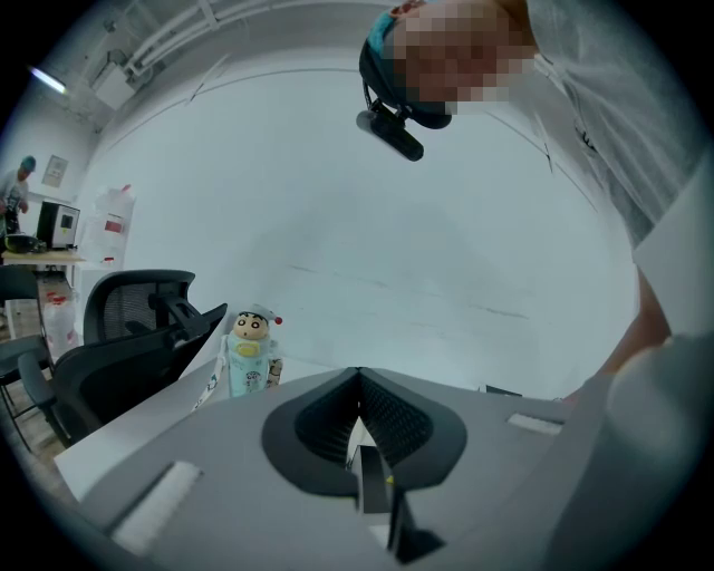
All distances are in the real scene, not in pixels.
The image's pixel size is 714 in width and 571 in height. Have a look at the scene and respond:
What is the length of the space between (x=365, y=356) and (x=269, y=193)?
69.1cm

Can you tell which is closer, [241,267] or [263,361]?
[263,361]

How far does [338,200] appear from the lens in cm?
55.0

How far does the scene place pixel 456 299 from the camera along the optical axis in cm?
55.7

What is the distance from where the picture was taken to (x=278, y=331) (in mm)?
551

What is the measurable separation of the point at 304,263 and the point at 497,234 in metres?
0.769

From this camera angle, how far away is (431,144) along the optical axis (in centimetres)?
55.2

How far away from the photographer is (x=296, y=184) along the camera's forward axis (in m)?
0.548

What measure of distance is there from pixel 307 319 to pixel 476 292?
2.067 ft

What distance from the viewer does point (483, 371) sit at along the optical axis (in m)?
0.560

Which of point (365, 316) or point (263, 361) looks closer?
point (263, 361)

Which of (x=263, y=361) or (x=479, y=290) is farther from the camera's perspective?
(x=479, y=290)

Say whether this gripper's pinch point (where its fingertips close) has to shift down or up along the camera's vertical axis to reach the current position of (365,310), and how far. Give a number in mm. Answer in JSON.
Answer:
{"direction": "down", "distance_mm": 32}

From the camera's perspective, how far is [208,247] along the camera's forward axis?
546 mm

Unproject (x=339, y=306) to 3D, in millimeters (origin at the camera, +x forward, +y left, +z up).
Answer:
(552, 53, -71)

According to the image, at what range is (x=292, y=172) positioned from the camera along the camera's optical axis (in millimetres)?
547

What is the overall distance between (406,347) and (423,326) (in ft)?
0.310

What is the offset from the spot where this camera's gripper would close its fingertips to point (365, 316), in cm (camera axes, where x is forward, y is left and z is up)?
(44.3, -2.4, -5.1)

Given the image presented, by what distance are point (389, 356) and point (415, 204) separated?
0.548 meters

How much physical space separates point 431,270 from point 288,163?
2.214 feet

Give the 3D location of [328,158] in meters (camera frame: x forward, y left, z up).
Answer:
(0.548, 0.103, 0.480)

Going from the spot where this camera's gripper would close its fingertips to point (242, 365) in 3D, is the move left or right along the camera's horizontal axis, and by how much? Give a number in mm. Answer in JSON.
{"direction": "left", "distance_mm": 207}

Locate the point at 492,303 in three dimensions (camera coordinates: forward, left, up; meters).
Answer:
(0.559, -0.544, -0.076)

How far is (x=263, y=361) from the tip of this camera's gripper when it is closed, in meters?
0.265

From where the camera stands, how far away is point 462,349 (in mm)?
557
